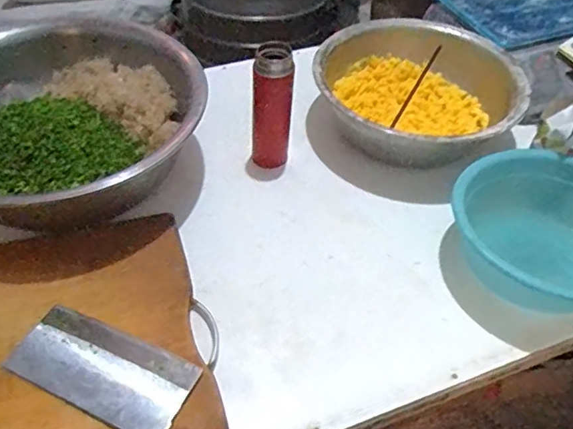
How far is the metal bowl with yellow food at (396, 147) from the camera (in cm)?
93.7
